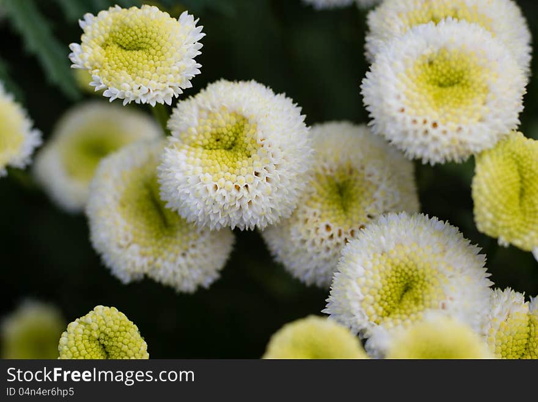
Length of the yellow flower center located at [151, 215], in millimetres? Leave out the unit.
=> 10
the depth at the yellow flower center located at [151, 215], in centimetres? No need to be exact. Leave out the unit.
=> 11
